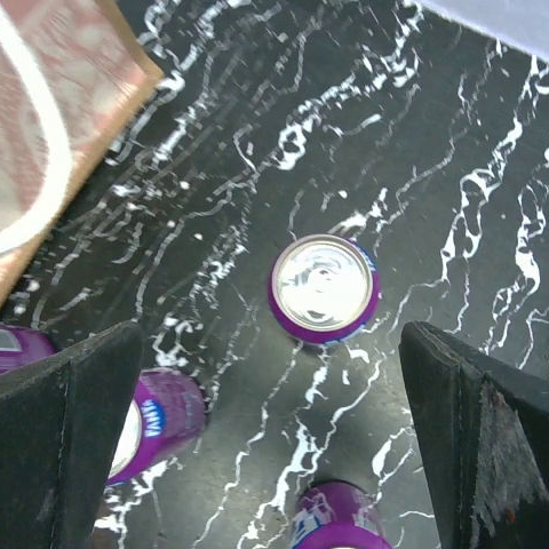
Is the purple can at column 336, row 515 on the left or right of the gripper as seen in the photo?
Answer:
Right.
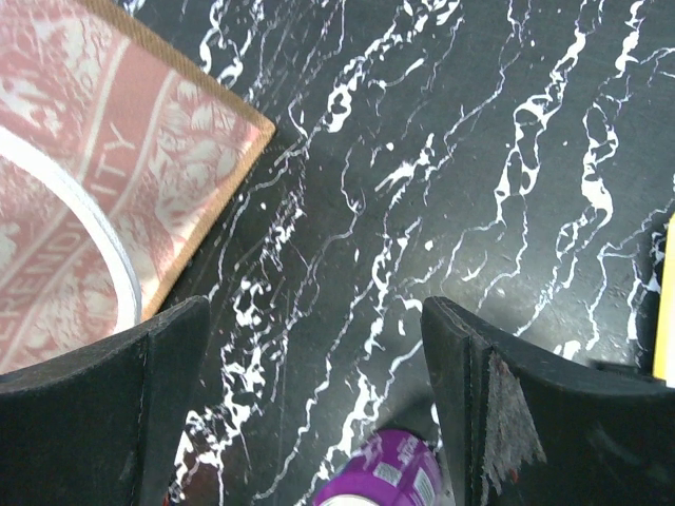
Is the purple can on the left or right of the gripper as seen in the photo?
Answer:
Right.
